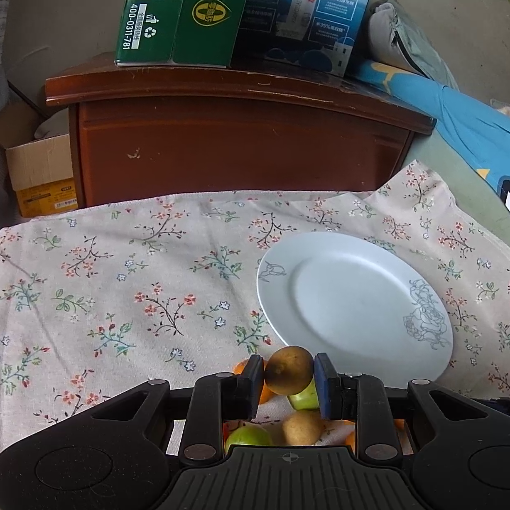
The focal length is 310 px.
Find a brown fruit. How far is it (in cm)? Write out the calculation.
Pixel: (289, 370)
Endpoints: (288, 346), (288, 395)
Apparent size = 395 - 346 = 49 px
True size ~ 2.6 cm
Distance = focal length * true size / apparent size = 310 * 2.6 / 49 = 16.4 cm
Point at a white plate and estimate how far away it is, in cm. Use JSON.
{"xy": [333, 293], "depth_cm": 30.0}
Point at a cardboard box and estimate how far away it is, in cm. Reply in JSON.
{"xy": [169, 42], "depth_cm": 20.0}
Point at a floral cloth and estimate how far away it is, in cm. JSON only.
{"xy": [86, 304], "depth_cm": 22.6}
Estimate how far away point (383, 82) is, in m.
0.445
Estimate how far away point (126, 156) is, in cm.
27.7
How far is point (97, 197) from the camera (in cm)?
29.3
